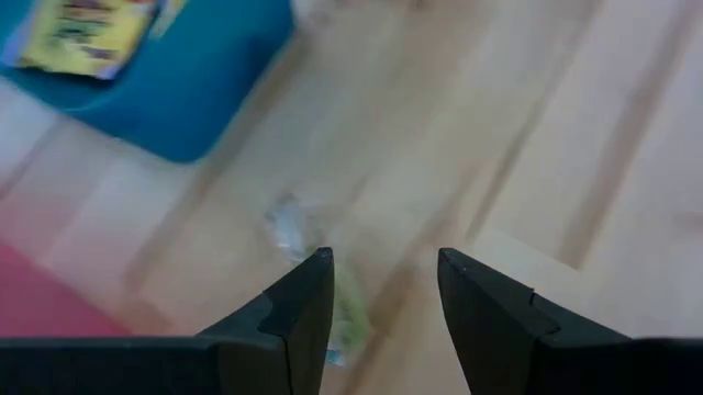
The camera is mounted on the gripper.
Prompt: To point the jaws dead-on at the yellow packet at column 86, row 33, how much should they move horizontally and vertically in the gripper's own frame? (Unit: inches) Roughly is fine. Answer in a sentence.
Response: To center the yellow packet at column 86, row 33 on the tool axis, the gripper moves 6 in to the left and 3 in up.

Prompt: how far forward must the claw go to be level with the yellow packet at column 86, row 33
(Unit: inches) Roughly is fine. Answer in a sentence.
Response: In the gripper's forward direction, the gap from the tips to the yellow packet at column 86, row 33 measures 5 in.

